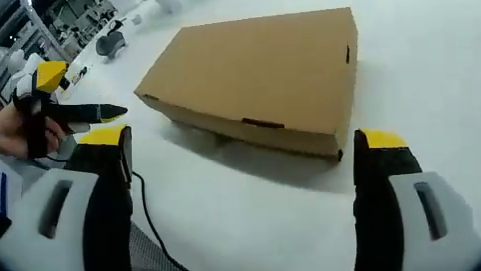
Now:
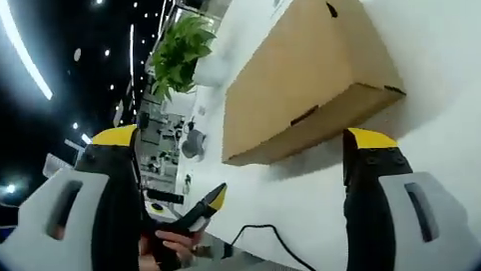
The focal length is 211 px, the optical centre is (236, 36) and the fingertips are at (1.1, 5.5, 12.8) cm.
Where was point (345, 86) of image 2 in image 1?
[323, 130]
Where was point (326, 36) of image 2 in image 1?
[330, 73]
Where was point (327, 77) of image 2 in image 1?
[308, 110]
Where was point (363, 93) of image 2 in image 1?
[331, 145]
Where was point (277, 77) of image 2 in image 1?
[252, 64]
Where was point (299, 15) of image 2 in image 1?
[312, 30]
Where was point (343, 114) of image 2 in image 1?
[298, 144]
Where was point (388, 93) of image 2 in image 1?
[337, 154]
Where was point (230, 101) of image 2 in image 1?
[178, 42]
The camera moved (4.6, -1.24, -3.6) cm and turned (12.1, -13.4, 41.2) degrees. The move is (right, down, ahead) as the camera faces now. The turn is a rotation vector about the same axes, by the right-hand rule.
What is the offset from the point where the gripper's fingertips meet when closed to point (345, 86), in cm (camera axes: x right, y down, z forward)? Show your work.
Match in image 1: (323, 130)
Lens distortion: too large to triangulate
Depth ≈ 13.4 cm
Right of the camera ≈ 7.8 cm
Down from the camera ≈ 3.6 cm
From the fingertips = (right, down, depth) − fingertips = (7.8, 3.6, 13.4) − (1.1, 5.5, 12.8) = (6.7, -1.9, 0.6) cm
Is that point where the fingertips would close? no
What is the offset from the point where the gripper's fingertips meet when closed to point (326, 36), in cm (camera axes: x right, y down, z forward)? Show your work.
Match in image 1: (330, 73)
Lens distortion: small
Corrected for the turn = (330, 73) rotated by (-12.1, 13.4, -41.2) degrees = (415, 21)
Shift in x = 415 − 326 = 89 px
Pixels from centre = 415 − 236 = 179 px
Depth = (focal length × move right − pixels from centre × move ahead) / shift = (211 × 4.6 − 179 × (-3.6)) / 89 = (970.6 − (-644.4)) / 89 = 1615 / 89 = 18.1 cm
Right of the camera ≈ 8.3 cm
Down from the camera ≈ 0.0 cm
From the fingertips = (right, down, depth) − fingertips = (8.3, 0.0, 18.1) − (1.1, 5.5, 12.8) = (7.2, -5.5, 5.3) cm
Is that point where the fingertips would close? no
